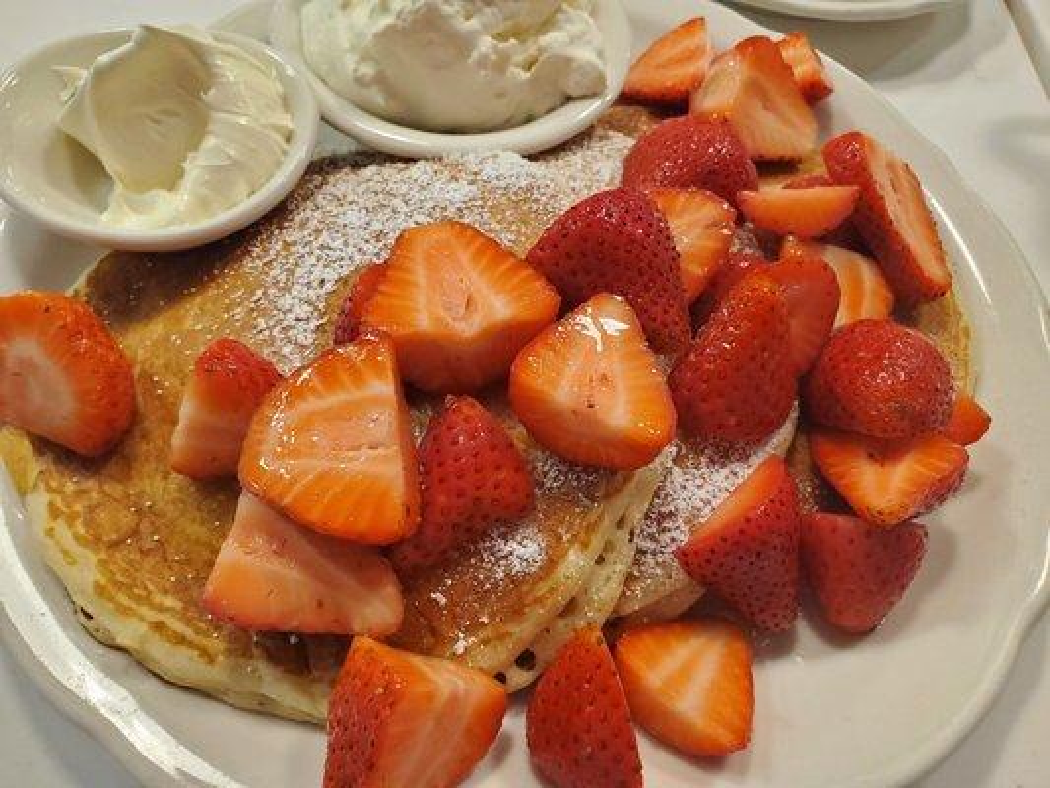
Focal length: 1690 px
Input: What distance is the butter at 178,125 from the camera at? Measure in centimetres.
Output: 38.7
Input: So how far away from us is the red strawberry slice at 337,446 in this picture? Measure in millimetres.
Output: 323
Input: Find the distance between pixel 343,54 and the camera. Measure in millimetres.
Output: 412
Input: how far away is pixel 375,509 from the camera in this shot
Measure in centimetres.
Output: 31.9
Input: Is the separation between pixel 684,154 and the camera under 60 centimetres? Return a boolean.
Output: True
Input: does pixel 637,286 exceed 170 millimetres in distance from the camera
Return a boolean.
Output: True
